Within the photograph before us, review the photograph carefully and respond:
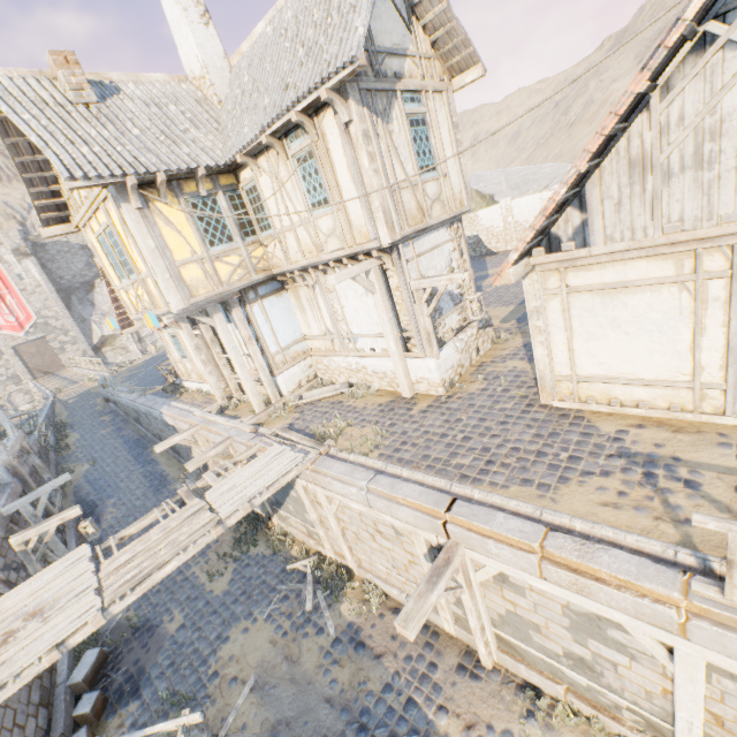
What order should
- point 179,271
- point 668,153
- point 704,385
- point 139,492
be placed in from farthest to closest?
point 139,492
point 179,271
point 704,385
point 668,153

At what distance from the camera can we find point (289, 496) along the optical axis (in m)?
10.1

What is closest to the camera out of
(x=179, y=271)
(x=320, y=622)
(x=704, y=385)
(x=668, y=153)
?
(x=668, y=153)

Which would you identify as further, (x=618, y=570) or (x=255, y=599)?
(x=255, y=599)

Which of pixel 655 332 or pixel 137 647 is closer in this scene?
pixel 655 332

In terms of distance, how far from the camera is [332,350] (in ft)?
39.6

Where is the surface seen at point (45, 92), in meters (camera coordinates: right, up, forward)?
(-7.42, 6.34, 8.47)

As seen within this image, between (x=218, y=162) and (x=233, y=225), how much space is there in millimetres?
1498

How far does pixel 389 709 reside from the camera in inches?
259

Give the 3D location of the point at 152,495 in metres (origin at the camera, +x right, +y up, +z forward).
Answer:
(-9.25, -5.45, 15.78)

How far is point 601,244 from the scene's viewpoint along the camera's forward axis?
18.9 ft

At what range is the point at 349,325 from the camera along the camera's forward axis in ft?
35.8

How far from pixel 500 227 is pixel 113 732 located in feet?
93.3

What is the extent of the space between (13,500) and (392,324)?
550 inches

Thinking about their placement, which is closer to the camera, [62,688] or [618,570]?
[618,570]

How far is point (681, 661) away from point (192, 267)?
11.2 metres

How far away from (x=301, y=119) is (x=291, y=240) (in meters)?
2.99

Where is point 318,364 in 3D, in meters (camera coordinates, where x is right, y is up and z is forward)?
(-1.71, 0.14, 12.58)

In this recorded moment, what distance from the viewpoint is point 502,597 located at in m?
5.86

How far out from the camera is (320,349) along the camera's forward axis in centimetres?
1245

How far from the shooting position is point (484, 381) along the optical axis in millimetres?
9523

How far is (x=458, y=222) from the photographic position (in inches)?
405

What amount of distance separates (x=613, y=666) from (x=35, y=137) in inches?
541
